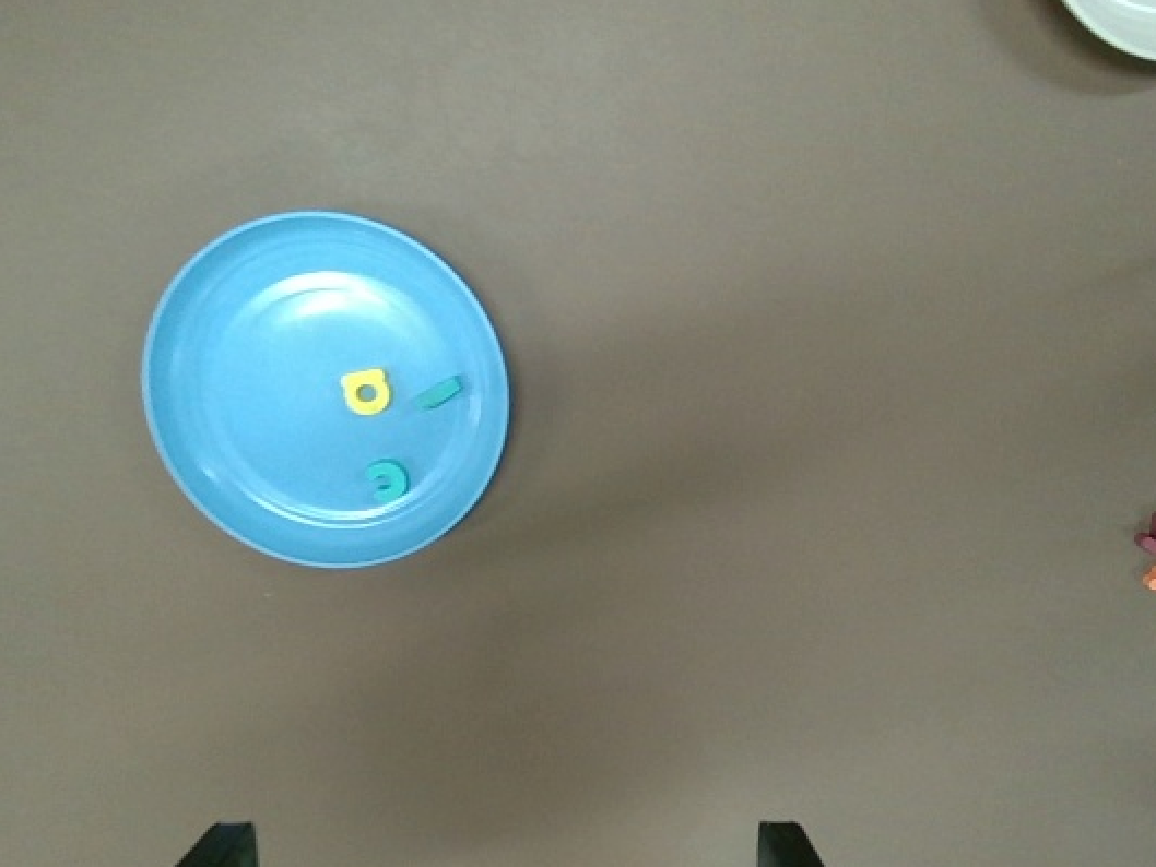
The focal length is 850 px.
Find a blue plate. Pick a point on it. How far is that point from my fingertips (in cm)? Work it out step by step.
Where the fingertips would meet: pixel (511, 840), depth ~ 16.4 cm
Blue plate: pixel (326, 381), depth ~ 48.0 cm
Ahead = object depth - fingertip depth = 48.0 - 16.4 = 31.6 cm
Right of the fingertips ~ -12.4 cm
Down from the fingertips ~ -14.2 cm
Straight-line distance = sqrt(ahead**2 + right**2 + down**2) = sqrt(31.6**2 + (-12.4)**2 + (-14.2)**2) = 36.8 cm
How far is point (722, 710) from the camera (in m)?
0.571
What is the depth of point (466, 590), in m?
0.531
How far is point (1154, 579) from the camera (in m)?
0.556
